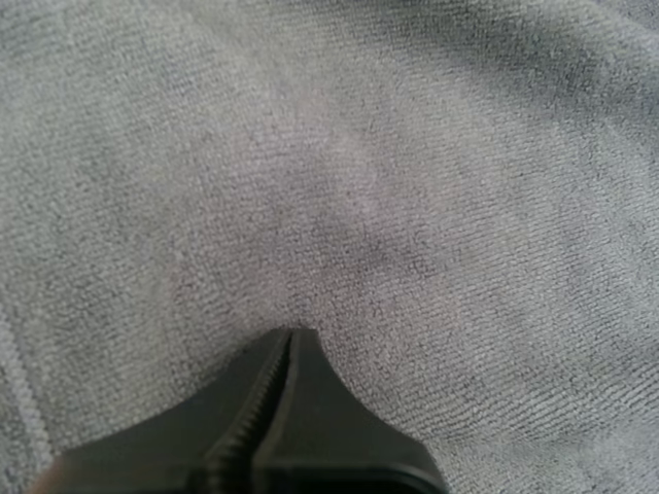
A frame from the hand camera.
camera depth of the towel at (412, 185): 14.8 centimeters.
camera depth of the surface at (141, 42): 12.8 centimeters.
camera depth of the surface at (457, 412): 14.7 centimeters.
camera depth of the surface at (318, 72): 14.6 centimeters.
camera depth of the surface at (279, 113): 13.9 centimeters.
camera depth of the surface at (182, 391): 12.2 centimeters.
